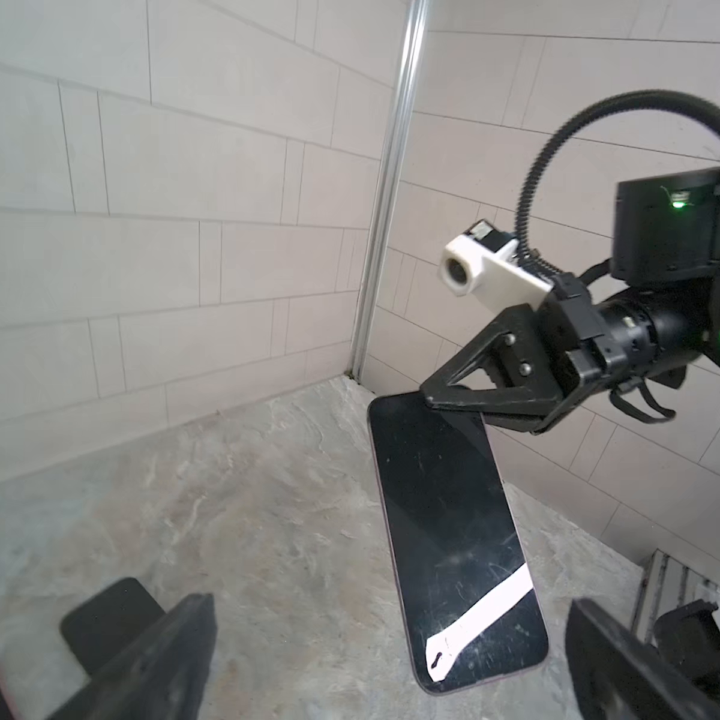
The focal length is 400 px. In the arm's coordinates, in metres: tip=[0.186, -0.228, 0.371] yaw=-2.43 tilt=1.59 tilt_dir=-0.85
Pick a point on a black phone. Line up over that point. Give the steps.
Black phone: at (474, 623)
Spot straight below the gripper: below the picture
Gap right in the picture ~ 0.059 m
Gap up in the picture ~ 0.068 m
Picture right, in the arm's axes = (cos(yaw), sin(yaw)) = (cos(-2.43), sin(-2.43)) = (-0.757, -0.653)
Picture up, in the arm's axes = (-sin(yaw), cos(yaw)) = (0.653, -0.757)
Move = gap right * picture right + gap up * picture up = 0.059 * (-0.757, -0.653) + 0.068 * (0.653, -0.757) = (0.000, -0.090) m
Target = tip + move = (0.186, -0.228) + (0.000, -0.090) = (0.186, -0.318) m
Length of the move = sqrt(0.000**2 + (-0.090)**2) = 0.090 m
Lined up before the move (within 0.02 m)? 0.090 >= 0.02, so no
